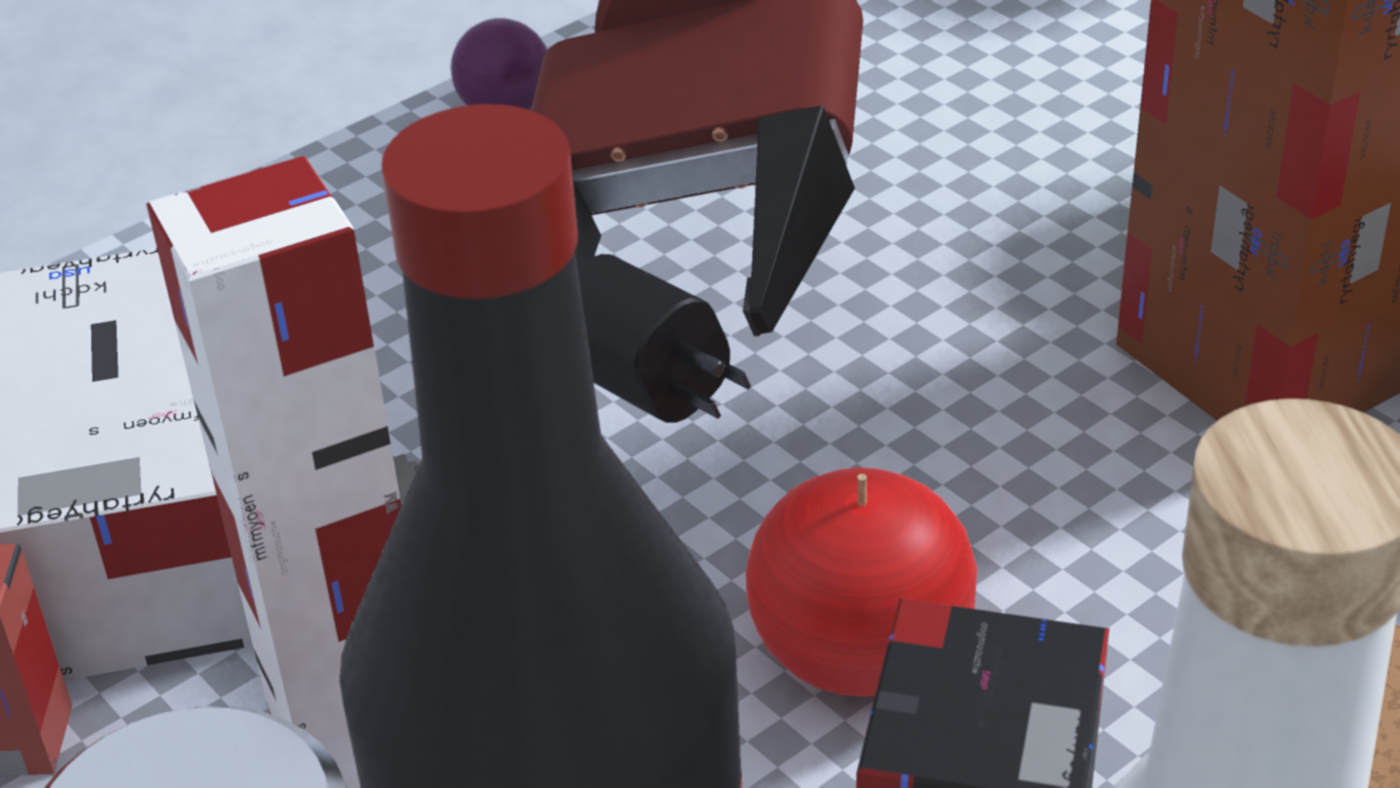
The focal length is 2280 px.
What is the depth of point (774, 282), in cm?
66.3
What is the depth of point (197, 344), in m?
0.55
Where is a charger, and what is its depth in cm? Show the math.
Position in the image: (653, 341)
Edge pixels: (627, 401), (683, 290)
Span in pixels = √((683 − 627)² + (401 − 290)²) = 124 px
Actual span ≈ 3.7 cm
Depth = focal length × actual span / span in pixels = 2280 × 3.7 / 124 = 68.0 cm
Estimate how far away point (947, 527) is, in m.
0.65
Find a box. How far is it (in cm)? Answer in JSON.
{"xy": [110, 469], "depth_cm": 66.6}
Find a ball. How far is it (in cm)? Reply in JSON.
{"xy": [498, 63], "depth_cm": 88.7}
